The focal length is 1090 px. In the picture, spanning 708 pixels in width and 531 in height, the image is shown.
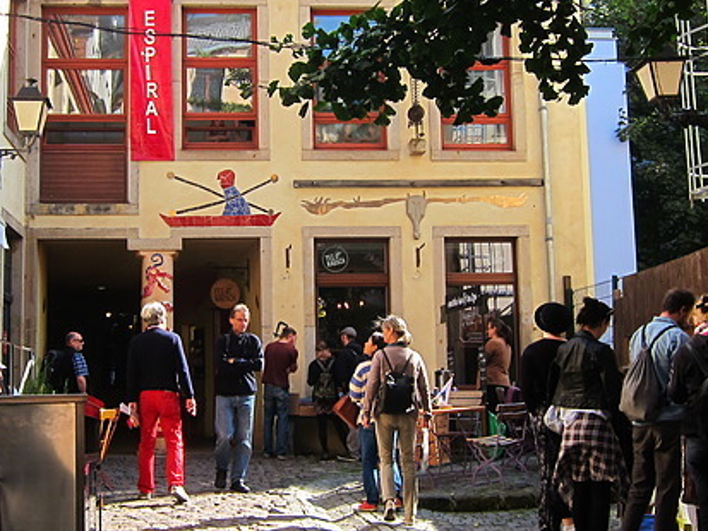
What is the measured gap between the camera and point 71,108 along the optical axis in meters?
15.9

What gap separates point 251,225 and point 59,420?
35.7 ft

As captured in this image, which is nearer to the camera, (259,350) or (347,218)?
(259,350)

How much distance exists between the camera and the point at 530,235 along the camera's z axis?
16.4 meters

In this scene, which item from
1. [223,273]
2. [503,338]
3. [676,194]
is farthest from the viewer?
[676,194]

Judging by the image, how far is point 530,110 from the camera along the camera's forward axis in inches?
659

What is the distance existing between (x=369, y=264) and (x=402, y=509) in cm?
700

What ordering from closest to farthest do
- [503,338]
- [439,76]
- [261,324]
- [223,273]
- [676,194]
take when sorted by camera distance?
[439,76]
[503,338]
[261,324]
[223,273]
[676,194]

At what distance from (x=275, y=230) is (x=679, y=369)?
34.2 ft

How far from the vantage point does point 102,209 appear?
15481 mm

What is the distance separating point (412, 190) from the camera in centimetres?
1620

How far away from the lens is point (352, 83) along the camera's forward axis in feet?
19.9

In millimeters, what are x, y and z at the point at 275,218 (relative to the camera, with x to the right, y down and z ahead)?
(-1151, -686, 15866)

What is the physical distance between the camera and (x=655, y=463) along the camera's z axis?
6322 mm

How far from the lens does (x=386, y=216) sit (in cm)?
1616

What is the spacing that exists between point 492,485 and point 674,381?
5158 millimetres

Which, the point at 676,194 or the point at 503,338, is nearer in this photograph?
the point at 503,338

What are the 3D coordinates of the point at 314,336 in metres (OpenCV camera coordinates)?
(-0.57, 1.02, 15.76)

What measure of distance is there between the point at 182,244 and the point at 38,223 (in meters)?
2.09

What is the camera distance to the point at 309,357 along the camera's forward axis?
15.6 metres

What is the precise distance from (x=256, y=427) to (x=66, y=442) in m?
10.6

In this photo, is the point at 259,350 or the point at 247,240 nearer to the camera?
the point at 259,350

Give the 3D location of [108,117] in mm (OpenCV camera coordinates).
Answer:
(-3591, -2171, 15855)
